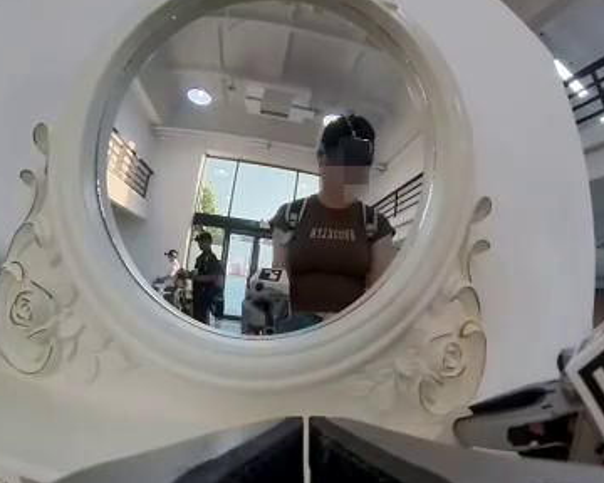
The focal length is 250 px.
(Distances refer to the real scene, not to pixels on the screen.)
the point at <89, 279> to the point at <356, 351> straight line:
29.0 cm
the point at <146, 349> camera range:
21.0 cm
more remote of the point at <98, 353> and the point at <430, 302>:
the point at <430, 302>
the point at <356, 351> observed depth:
24.7 cm
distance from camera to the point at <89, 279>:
21.1 cm
